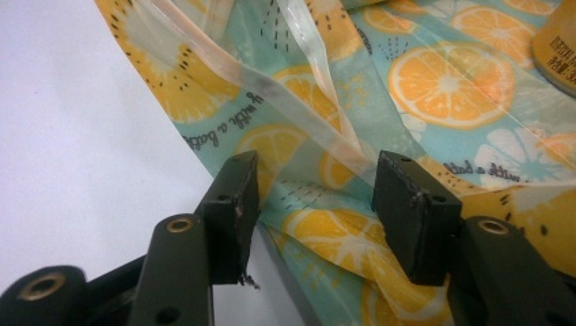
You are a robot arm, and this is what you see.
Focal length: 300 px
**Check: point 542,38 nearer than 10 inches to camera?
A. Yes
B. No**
A.

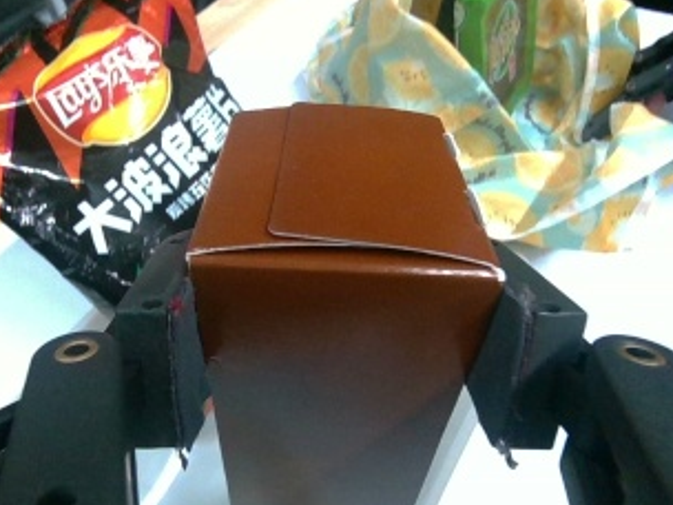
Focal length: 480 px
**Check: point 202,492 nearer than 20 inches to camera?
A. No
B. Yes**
B.

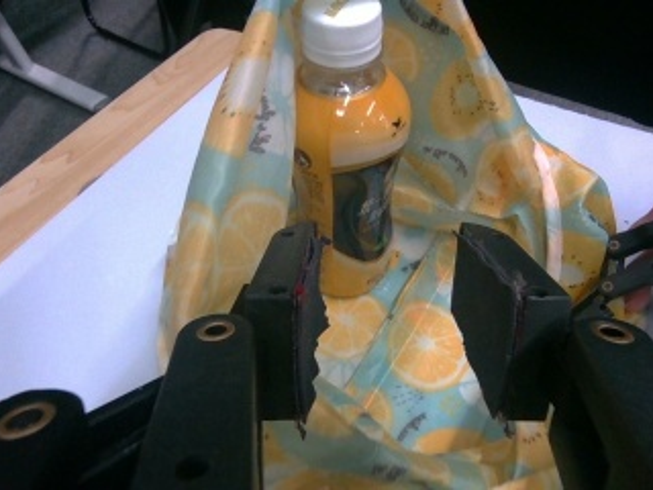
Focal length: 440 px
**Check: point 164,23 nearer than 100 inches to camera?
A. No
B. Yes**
B.

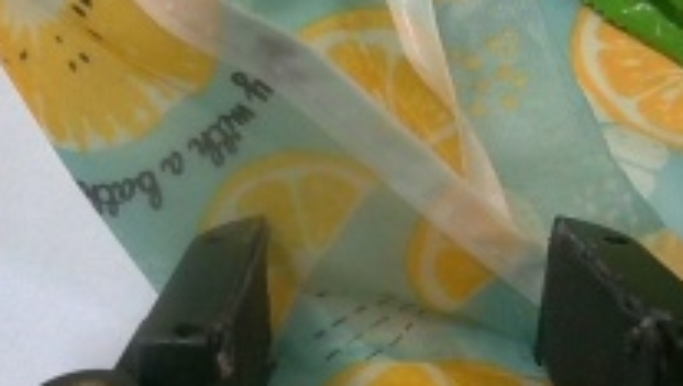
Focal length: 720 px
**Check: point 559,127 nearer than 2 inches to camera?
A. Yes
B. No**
B.

